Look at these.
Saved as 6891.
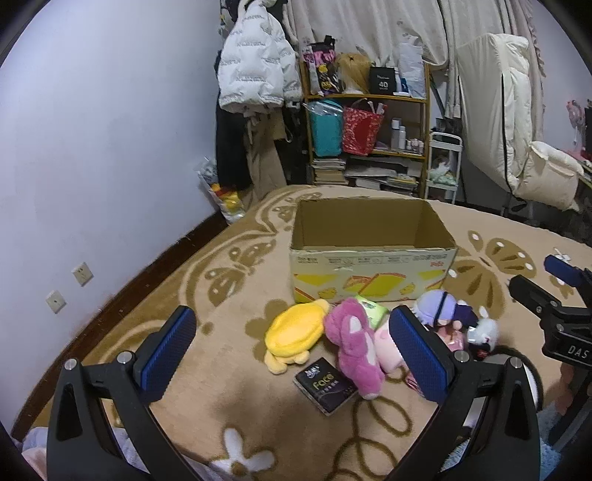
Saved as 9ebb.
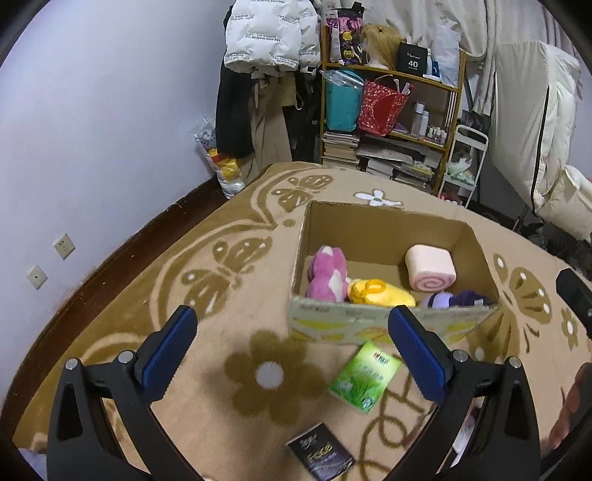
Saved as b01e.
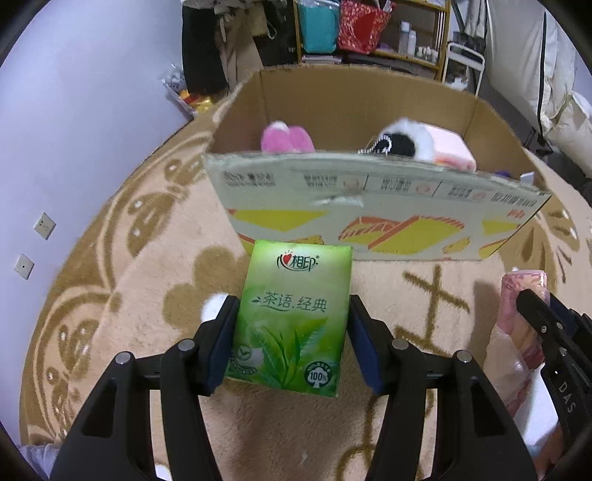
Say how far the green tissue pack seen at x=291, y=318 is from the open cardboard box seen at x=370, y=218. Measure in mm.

about 76 mm

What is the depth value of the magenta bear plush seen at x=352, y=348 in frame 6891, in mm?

about 209 mm

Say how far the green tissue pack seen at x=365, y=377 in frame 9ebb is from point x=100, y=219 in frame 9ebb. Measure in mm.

about 1120 mm

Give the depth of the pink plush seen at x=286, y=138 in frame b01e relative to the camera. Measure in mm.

about 176 mm

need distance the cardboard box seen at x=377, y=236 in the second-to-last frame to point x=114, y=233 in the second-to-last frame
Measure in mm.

about 1111 mm

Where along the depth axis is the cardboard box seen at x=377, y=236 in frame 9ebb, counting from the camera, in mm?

about 311 mm

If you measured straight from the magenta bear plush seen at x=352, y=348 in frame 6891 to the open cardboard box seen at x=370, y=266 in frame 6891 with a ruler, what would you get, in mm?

about 119 mm

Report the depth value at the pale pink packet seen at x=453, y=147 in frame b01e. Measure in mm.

about 178 mm

